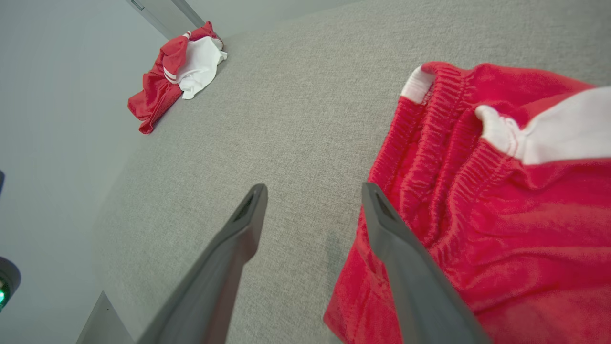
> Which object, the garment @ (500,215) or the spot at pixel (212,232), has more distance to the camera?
The spot at pixel (212,232).
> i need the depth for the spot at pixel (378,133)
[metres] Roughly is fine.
0.18m.
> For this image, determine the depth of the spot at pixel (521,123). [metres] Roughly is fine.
0.11m.
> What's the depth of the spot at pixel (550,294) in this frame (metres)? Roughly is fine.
0.09m.
